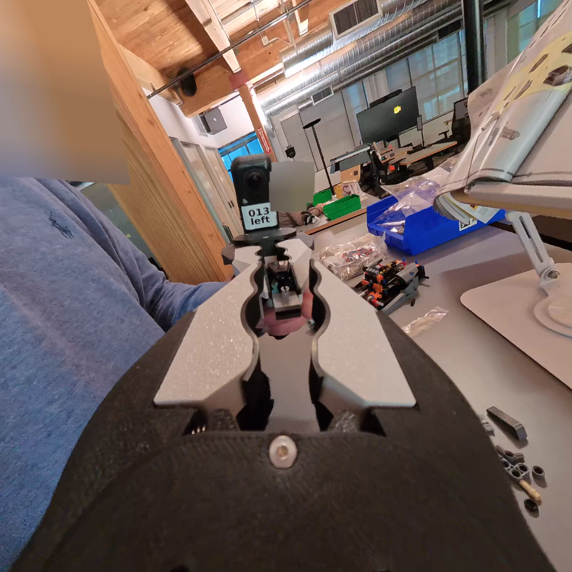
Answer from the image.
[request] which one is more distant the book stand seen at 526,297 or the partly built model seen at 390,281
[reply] the partly built model
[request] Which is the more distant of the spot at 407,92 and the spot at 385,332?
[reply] the spot at 407,92
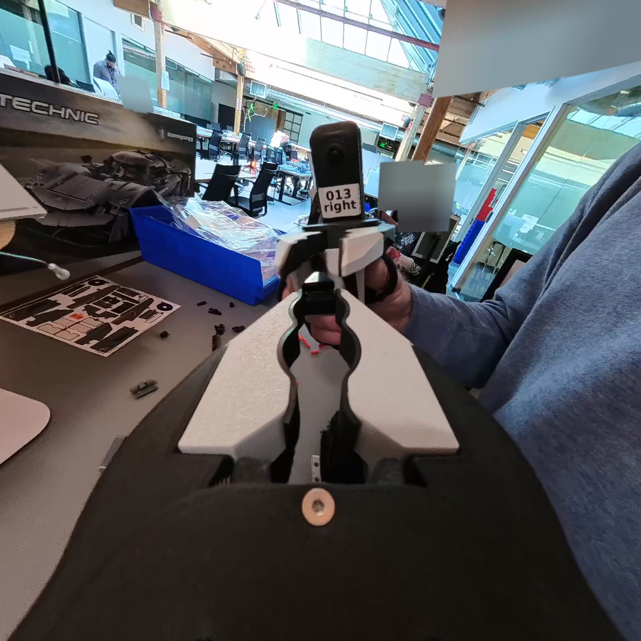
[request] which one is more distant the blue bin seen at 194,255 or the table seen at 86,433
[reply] the blue bin
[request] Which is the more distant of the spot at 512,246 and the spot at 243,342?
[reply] the spot at 512,246
